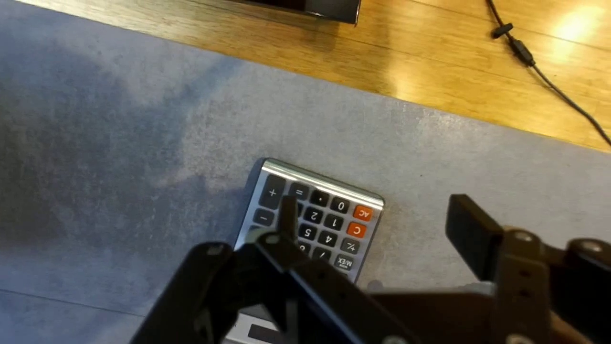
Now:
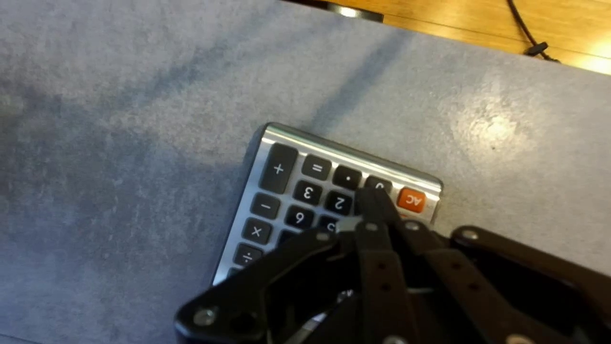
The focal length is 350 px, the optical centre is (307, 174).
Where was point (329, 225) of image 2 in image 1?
[307, 230]
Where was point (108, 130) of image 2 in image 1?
[146, 160]
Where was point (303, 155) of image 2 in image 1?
[289, 183]
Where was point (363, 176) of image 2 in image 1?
[330, 197]
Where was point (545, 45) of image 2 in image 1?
[510, 26]
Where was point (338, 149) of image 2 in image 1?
[314, 177]
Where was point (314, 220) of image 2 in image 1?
[297, 227]
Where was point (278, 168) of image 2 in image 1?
[272, 192]
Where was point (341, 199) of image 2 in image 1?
[315, 213]
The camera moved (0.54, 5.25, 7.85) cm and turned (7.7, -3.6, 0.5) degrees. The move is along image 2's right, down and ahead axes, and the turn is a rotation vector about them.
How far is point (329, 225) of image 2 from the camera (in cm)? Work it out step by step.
In image 1: (307, 230)
Lens distortion: small
Without the rotation = (307, 230) rotated by (-7.7, 3.6, -0.5) degrees = (330, 280)
Disparity in y = 280 - 225 = 55 px
Pixels from centre = 280 - 174 = 106 px
Depth = (focal length * move down - pixels from centre * move ahead) / disparity = (350 * 5.25 - 106 * 7.85) / 55 = (1837.5 - 832.1) / 55 = 1005.4 / 55 = 18.3 cm
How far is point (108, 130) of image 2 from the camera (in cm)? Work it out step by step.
In image 1: (146, 160)
Lens distortion: small
Without the rotation = (146, 160) rotated by (-7.7, 3.6, -0.5) degrees = (171, 208)
Disparity in y = 208 - 130 = 78 px
Pixels from centre = 208 - 174 = 34 px
Depth = (focal length * move down - pixels from centre * move ahead) / disparity = (350 * 5.25 - 34 * 7.85) / 78 = (1837.5 - 266.9) / 78 = 1570.6 / 78 = 20.1 cm
